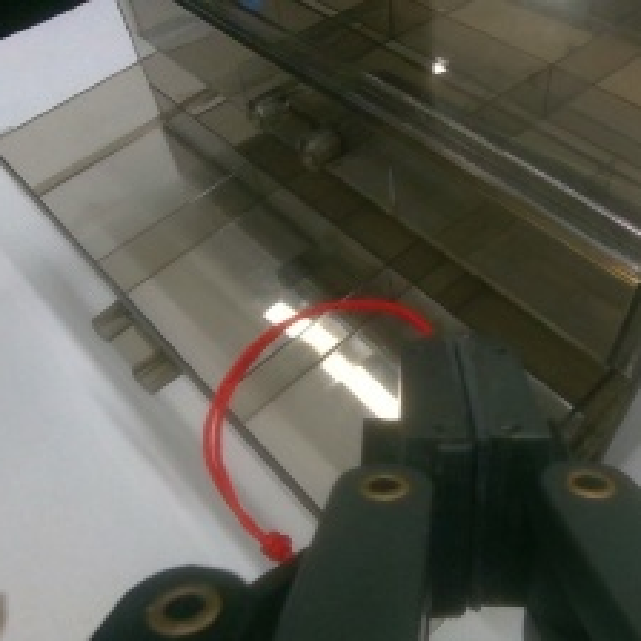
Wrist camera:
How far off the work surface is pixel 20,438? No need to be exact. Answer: About 0.00 metres.
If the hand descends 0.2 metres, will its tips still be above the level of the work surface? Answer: No.
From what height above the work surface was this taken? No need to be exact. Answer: About 0.20 metres.
